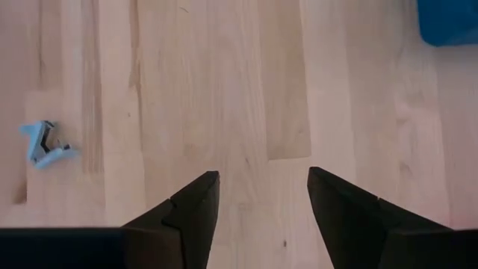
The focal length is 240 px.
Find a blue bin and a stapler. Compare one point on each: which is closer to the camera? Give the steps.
Blue bin: pixel (447, 16), depth ≈ 22.4 cm
Stapler: pixel (43, 154), depth ≈ 26.2 cm
Depths: 22.4 < 26.2
Answer: blue bin
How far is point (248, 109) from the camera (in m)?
0.270
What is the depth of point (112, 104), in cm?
27.8
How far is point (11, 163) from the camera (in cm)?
28.0
